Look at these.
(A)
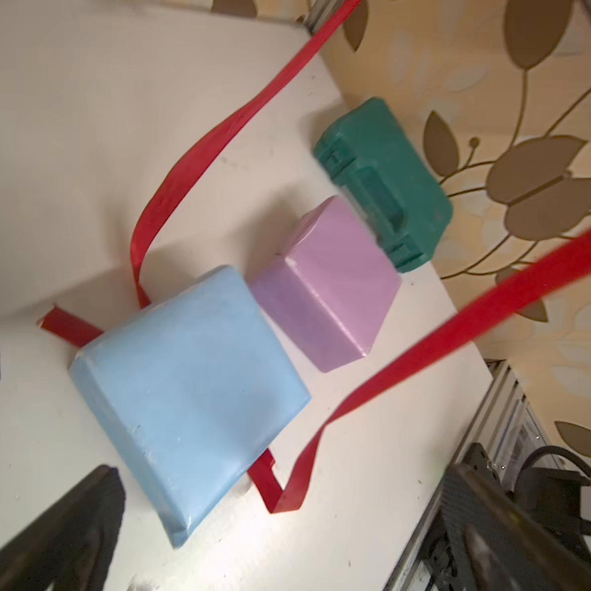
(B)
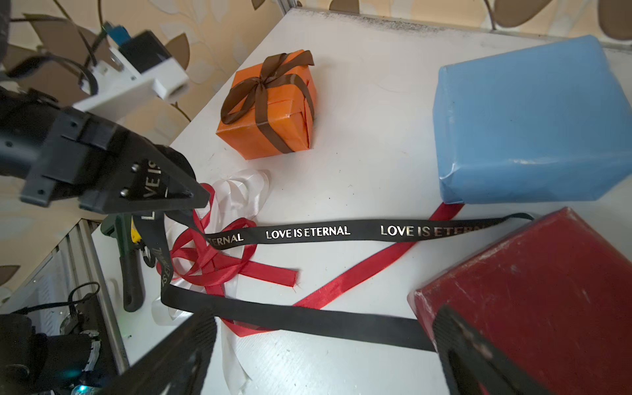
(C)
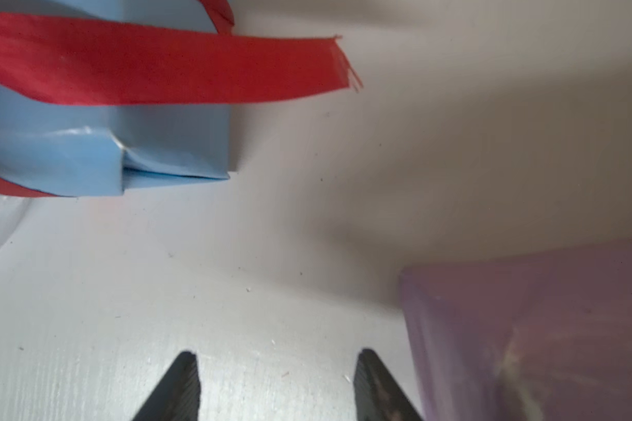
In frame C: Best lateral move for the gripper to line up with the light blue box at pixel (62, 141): left.
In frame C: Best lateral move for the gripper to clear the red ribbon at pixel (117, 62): right.
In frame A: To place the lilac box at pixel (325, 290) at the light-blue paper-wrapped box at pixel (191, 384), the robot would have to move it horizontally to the left in the image.
